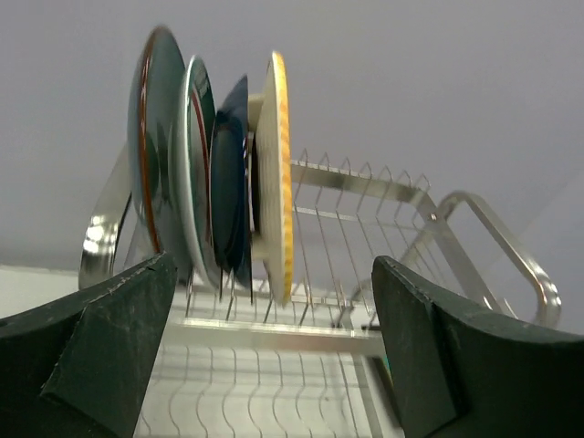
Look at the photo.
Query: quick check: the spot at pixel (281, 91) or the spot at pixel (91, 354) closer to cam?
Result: the spot at pixel (91, 354)
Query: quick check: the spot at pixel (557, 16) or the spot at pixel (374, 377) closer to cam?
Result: the spot at pixel (557, 16)
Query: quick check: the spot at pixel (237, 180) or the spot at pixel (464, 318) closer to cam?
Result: the spot at pixel (464, 318)
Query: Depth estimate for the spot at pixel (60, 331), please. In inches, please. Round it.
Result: 3 in
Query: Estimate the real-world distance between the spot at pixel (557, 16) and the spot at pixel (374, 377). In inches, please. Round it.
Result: 24 in
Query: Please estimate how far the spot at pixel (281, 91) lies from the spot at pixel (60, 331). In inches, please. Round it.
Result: 8 in
